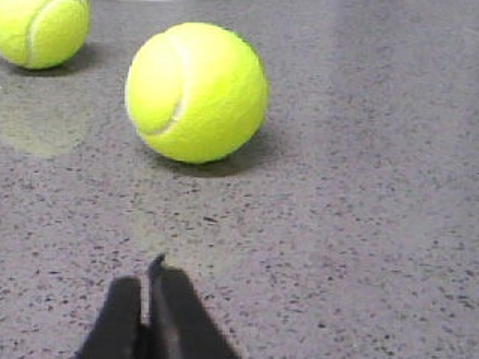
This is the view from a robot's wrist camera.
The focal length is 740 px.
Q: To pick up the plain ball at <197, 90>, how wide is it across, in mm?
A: around 66 mm
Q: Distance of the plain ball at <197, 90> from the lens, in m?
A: around 0.322 m
